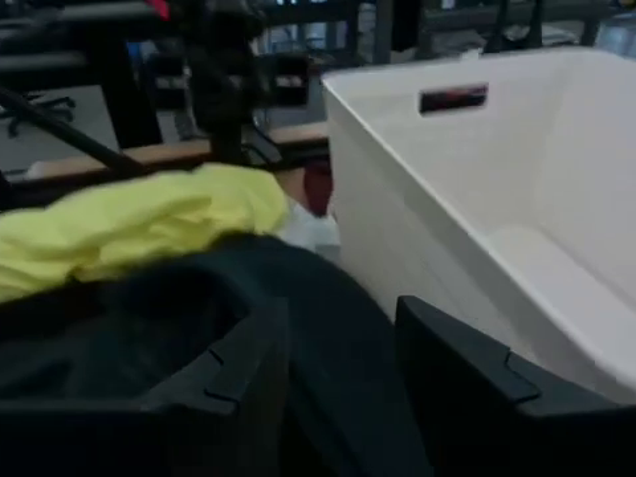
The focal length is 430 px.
Tell me how far into the scene the point at x=24, y=25 sits, measured from the camera.
A. 1.562 metres
B. 2.481 metres
C. 3.942 metres
D. 0.983 metres
D
distance camera the point at x=561, y=52
A. 0.271 metres
B. 0.448 metres
B
Does the point at x=402, y=200 sit beyond the 0.2 metres mark from the camera?
A. No
B. Yes
B
What distance separates the point at x=611, y=414 from the point at x=107, y=217?
A. 0.296 metres
B. 0.510 metres
B
Does the camera see the point at x=611, y=414 at a greater distance than the point at x=17, y=260?
A. No
B. Yes
A
In terms of distance to the camera, which is greater: the point at x=268, y=154 or the point at x=107, y=217?
A. the point at x=268, y=154
B. the point at x=107, y=217
A
